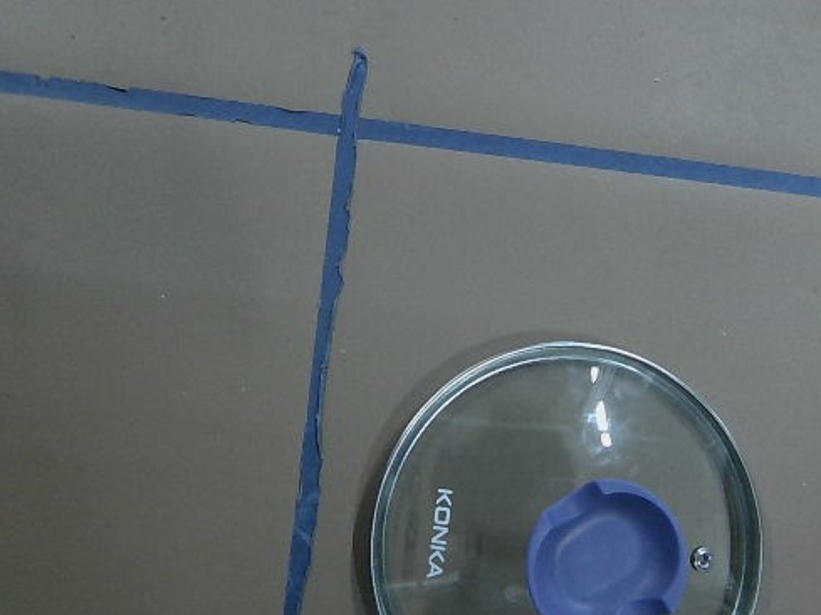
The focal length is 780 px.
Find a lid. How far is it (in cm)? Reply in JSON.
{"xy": [566, 523], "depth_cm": 29.7}
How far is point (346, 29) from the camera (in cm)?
36.2
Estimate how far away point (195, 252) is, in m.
0.341
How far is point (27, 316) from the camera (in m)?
0.328
